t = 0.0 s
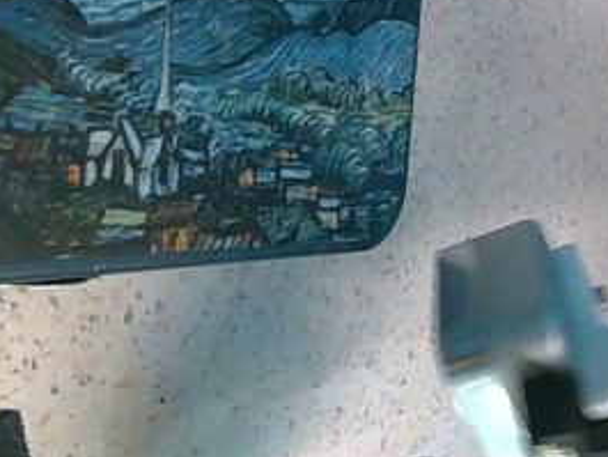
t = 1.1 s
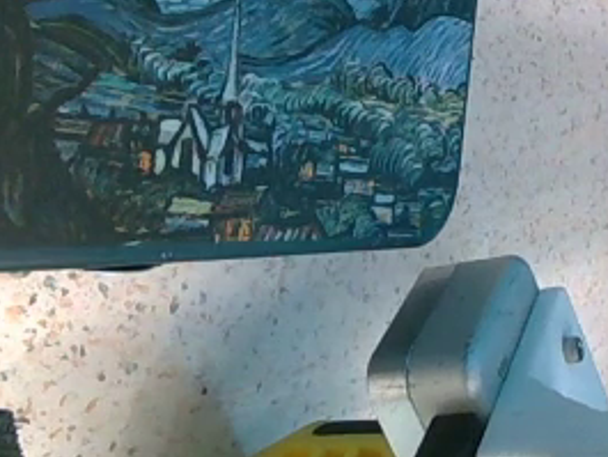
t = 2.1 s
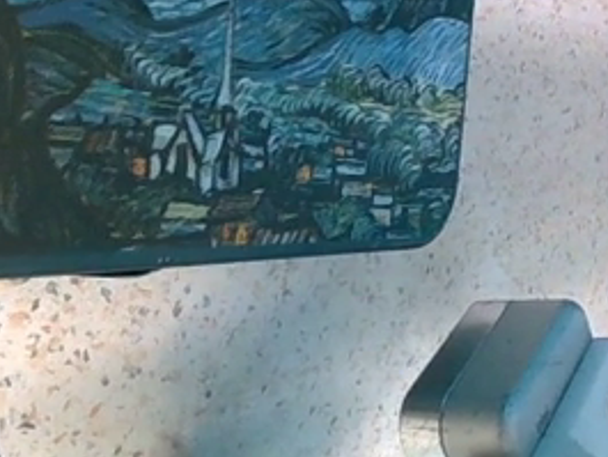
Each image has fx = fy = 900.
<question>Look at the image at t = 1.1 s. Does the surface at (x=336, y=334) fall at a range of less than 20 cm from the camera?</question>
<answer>no</answer>
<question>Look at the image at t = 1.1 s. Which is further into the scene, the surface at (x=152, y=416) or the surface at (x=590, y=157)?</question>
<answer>surface at (x=590, y=157)</answer>
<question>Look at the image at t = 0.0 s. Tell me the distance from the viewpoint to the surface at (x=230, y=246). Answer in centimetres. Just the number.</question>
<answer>15.6</answer>
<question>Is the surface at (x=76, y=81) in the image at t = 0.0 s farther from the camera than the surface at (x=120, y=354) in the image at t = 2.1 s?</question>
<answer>no</answer>
